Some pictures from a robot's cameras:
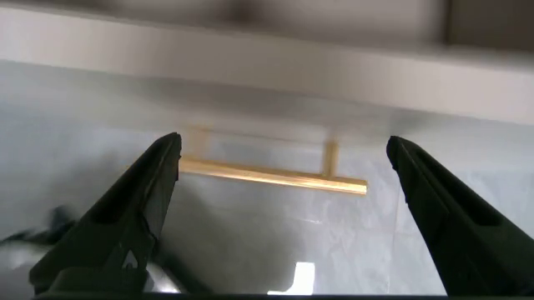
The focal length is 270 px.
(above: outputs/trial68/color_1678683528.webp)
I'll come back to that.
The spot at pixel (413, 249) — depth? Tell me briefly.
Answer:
259 mm from the camera.
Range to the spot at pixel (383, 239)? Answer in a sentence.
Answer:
It's 264 mm away.
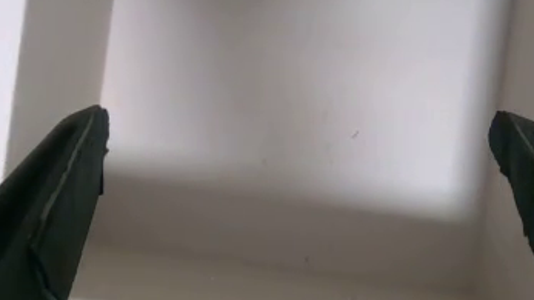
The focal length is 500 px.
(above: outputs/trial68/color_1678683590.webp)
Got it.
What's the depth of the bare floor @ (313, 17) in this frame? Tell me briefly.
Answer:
Depth: 414 mm.
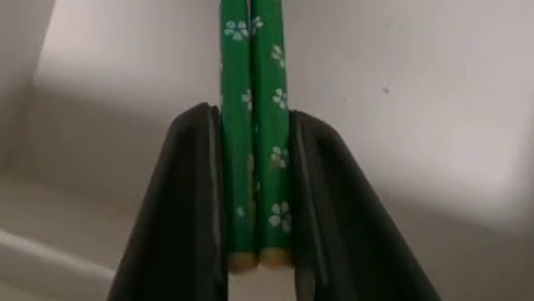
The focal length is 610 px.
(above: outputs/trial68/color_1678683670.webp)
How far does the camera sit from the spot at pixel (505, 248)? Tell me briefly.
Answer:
Looks like 376 mm.
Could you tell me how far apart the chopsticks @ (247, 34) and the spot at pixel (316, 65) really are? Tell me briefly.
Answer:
Somewhere around 233 mm.
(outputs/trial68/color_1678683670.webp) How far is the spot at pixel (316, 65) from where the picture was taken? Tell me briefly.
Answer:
Around 379 mm.
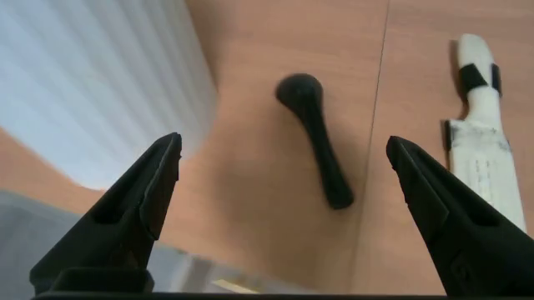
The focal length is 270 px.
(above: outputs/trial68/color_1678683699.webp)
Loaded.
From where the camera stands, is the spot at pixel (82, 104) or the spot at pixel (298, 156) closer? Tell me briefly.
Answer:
The spot at pixel (82, 104), I think.
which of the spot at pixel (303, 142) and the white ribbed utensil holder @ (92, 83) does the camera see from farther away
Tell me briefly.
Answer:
Probably the spot at pixel (303, 142).
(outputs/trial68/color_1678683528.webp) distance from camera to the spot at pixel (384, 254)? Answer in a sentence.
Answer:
That's 262 mm.
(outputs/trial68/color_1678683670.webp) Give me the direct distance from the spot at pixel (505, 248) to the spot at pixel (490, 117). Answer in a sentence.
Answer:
The distance is about 78 mm.
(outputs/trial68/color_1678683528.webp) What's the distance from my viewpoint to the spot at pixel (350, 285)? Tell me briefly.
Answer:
Approximately 261 mm.
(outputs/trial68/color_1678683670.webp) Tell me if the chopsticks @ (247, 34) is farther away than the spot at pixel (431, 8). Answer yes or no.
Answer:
no
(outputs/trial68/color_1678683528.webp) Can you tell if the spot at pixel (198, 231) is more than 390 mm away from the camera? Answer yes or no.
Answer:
no
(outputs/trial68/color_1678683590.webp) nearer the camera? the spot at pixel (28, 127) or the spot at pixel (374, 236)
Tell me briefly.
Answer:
Should be the spot at pixel (28, 127).
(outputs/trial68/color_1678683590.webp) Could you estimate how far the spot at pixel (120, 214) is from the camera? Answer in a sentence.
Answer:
The spot at pixel (120, 214) sits about 413 mm away.
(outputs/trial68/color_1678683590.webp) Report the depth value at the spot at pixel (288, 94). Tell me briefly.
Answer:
418 mm or so.
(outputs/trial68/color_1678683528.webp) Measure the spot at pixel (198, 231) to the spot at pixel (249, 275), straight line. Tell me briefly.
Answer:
Estimated: 67 mm.
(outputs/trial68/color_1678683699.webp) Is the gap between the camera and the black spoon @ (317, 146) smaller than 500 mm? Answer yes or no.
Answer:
yes
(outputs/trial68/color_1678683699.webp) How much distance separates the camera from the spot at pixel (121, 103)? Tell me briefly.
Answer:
182 mm.
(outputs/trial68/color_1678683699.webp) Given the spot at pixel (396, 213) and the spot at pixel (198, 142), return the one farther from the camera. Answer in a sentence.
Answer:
That's the spot at pixel (198, 142).
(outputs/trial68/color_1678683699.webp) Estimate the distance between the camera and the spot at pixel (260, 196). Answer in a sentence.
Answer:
The camera is 236 mm from the spot at pixel (260, 196).
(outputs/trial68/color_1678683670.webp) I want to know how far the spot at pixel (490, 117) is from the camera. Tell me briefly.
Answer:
379 mm or so.
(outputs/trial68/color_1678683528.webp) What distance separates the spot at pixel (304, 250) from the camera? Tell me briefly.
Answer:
272 mm or so.
